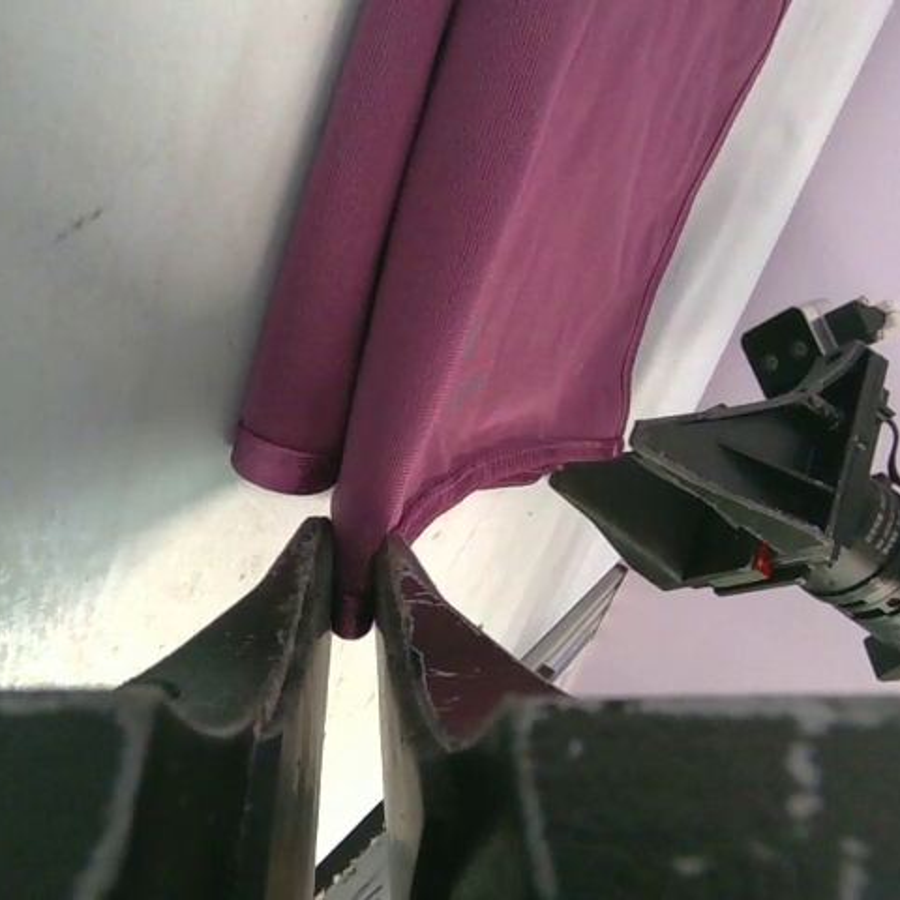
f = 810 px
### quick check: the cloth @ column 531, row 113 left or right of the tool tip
Right

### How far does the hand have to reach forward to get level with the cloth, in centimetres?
About 4.7 cm

